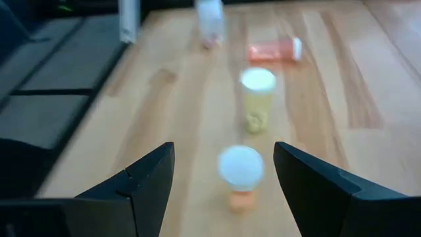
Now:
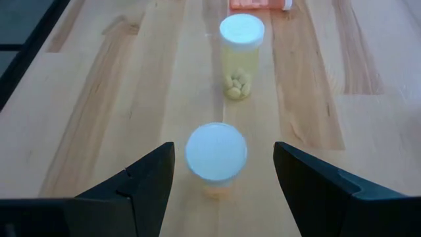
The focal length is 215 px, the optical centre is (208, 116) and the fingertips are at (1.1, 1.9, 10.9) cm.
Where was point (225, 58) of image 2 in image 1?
[245, 100]
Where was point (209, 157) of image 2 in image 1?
[236, 170]
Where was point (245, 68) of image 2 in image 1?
[261, 108]
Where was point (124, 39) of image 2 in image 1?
[165, 86]
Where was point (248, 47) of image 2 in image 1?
[263, 92]
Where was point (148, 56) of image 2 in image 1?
[183, 100]
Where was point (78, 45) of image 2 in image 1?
[130, 91]
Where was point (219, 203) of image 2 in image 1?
[242, 216]
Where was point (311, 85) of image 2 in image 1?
[319, 122]
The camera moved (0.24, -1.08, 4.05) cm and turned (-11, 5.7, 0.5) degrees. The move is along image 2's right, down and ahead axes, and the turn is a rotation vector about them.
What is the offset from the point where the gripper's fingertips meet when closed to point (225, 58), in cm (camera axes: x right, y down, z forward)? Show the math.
In image 1: (245, 100)
Lens distortion: small
Corrected for the turn = (245, 100) rotated by (11, -5.7, -0.5) degrees = (224, 58)
Disparity in x = 224 − 225 = -1 px, too small to triangulate
Estimated depth ≈ 14.5 cm
Right of the camera = (x − centre x) × depth / focal length = (225 − 208) × 14.5 / 215 = 1.1 cm
Down from the camera = (y − centre y) × depth / focal length = (58 − 116) × 14.5 / 215 = -3.9 cm
From the fingertips = (right, down, depth) − fingertips = (1.1, -3.9, 14.5) − (1.1, 1.9, 10.9) = (0.0, -5.8, 3.6) cm
Between the fingers? no
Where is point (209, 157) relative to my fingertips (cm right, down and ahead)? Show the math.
In image 1: (236, 170)
Lens distortion: small
Corrected for the turn = (236, 170) rotated by (11, -5.7, -0.5) degrees = (214, 127)
Disparity in y = 127 − 157 = -30 px
Pixels from centre = 127 − 116 = 11 px
Depth = (focal length × move down − pixels from centre × move ahead) / disparity = (215 × (-1.08) − 11 × 4.05) / (-30) = (-232.2 − 44.55) / (-30) = -276.75 / (-30) = 9.2 cm
Right of the camera = (x − centre x) × depth / focal length = (209 − 208) × 9.2 / 215 = 0.0 cm
Down from the camera = (y − centre y) × depth / focal length = (157 − 116) × 9.2 / 215 = 1.8 cm
From the fingertips = (right, down, depth) − fingertips = (0.0, 1.8, 9.2) − (1.1, 1.9, 10.9) = (-1.1, -0.1, -1.7) cm
Between the fingers? yes
